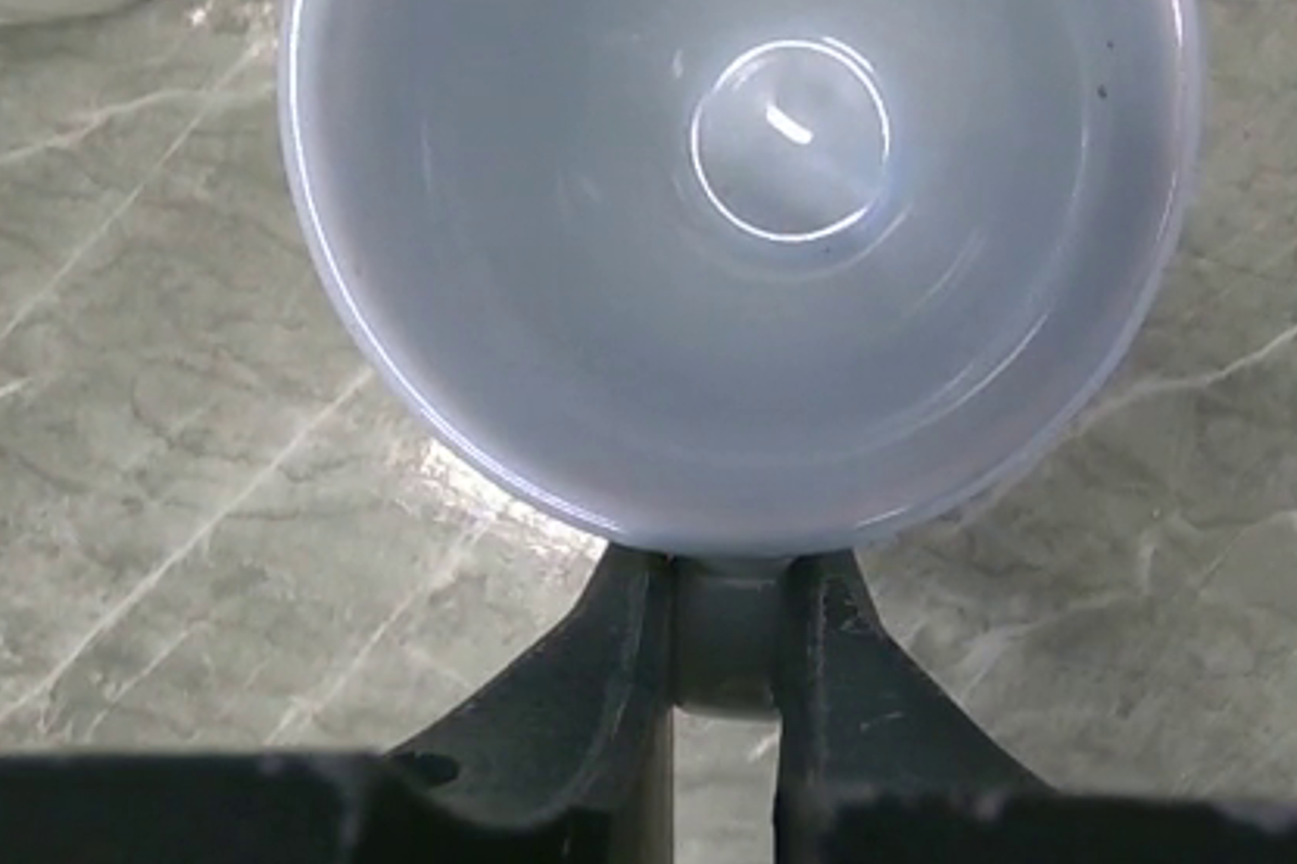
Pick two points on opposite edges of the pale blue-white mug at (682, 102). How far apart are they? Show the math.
Physical size ≈ 8.4 cm
Edge pixels: (282, 102), (1195, 102)
Size in the image = 1195 - 282 = 913 px
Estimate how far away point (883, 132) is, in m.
0.15
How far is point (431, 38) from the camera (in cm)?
12.2
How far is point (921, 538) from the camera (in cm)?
21.8
